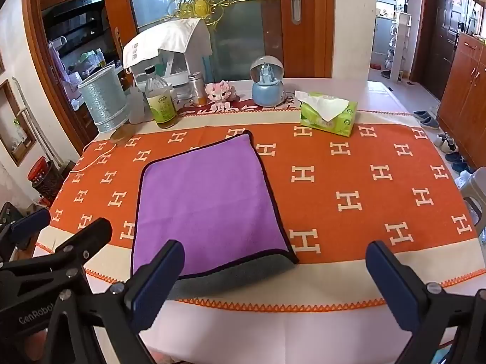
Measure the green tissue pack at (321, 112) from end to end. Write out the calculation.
Real size ≈ 13.4 cm
Edges: (300, 107), (354, 120)
Size in the image = √((354 − 300)² + (120 − 107)²) = 56 px
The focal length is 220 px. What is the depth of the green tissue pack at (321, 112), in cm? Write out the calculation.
Distance = focal length × real size / size in the image = 220 × 13.4 / 56 = 52.6 cm
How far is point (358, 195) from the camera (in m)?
0.399
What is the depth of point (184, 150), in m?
0.521
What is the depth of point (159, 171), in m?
0.464
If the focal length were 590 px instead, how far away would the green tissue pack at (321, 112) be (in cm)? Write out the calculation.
Distance = focal length × real size / size in the image = 590 × 13.4 / 56 = 141.2 cm
